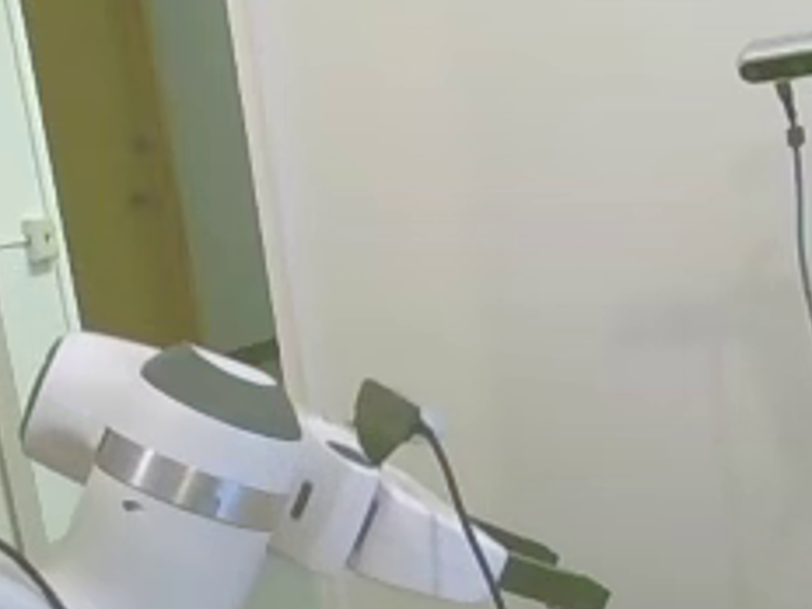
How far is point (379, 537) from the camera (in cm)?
72.8
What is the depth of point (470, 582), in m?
0.737
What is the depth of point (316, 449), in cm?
75.3
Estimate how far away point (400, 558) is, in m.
0.728
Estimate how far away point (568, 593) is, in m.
0.819
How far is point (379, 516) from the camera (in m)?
0.729
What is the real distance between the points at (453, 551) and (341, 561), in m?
0.060
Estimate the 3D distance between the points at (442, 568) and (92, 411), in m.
0.200
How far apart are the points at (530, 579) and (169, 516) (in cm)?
24.6
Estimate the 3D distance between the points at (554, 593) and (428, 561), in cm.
11.7
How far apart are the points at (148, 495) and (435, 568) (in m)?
0.166
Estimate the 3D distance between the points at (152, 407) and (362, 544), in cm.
14.5
